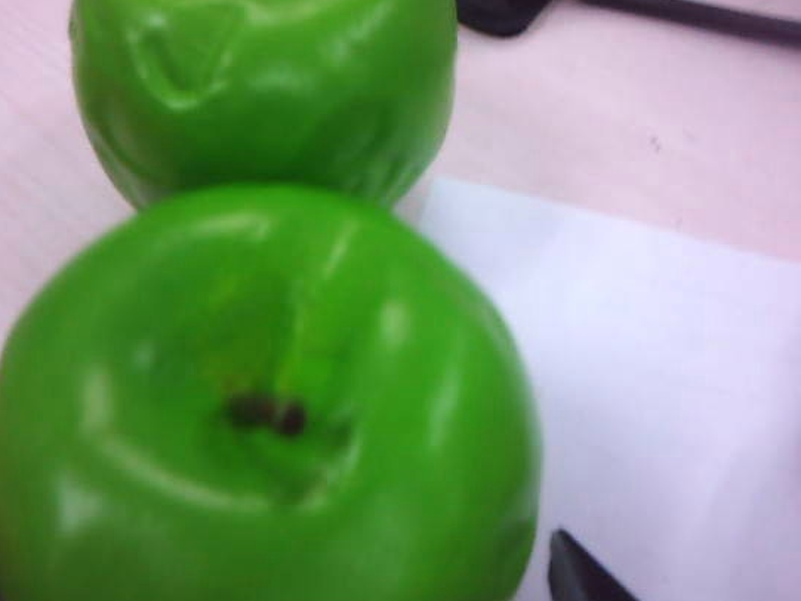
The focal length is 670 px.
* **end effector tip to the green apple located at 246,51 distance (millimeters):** 75
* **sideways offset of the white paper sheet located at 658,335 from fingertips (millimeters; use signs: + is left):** -81
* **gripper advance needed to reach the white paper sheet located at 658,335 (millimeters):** 65
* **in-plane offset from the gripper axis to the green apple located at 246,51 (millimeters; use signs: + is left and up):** 6, 56
